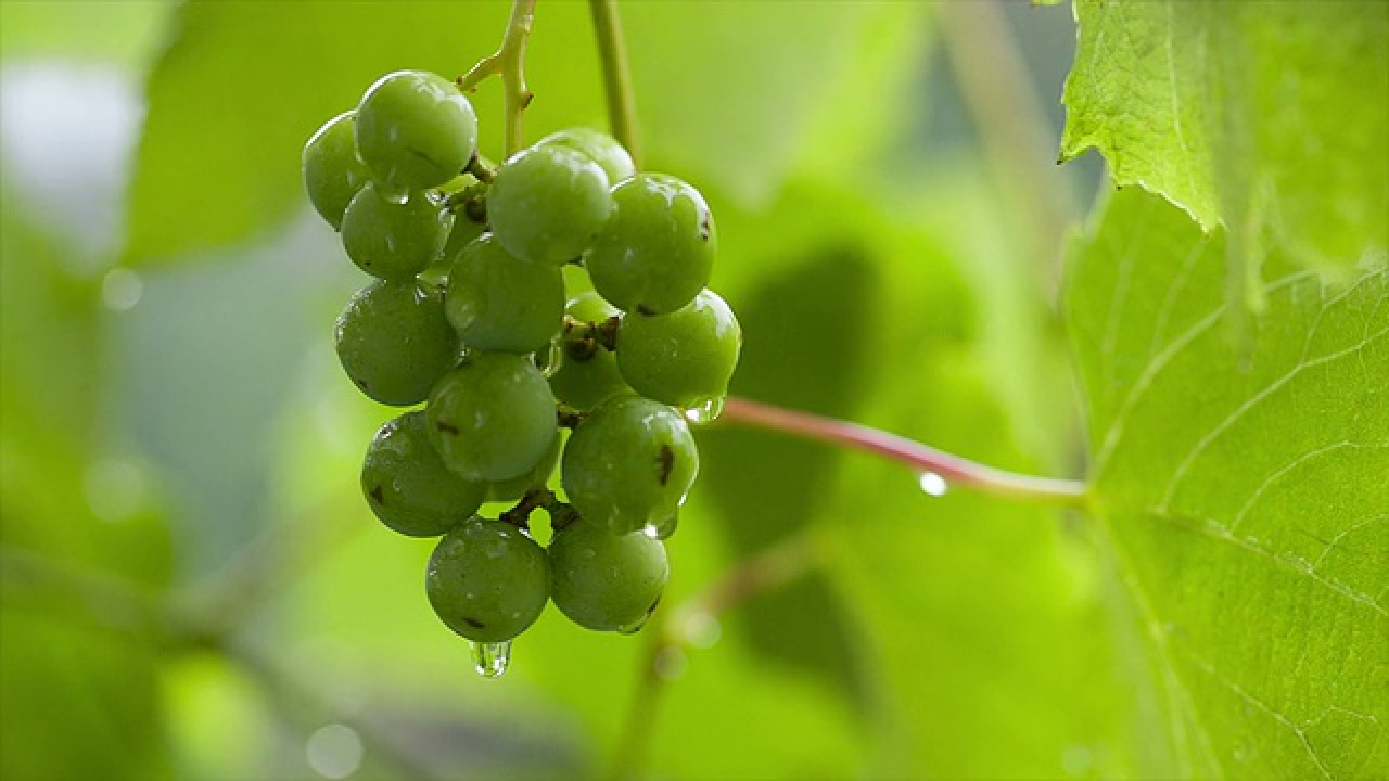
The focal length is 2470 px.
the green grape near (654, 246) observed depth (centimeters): 27.8
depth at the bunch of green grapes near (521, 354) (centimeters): 28.4
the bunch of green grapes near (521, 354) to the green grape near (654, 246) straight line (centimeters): 2.0
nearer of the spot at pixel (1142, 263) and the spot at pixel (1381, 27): spot at pixel (1381, 27)
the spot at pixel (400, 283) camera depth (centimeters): 28.9
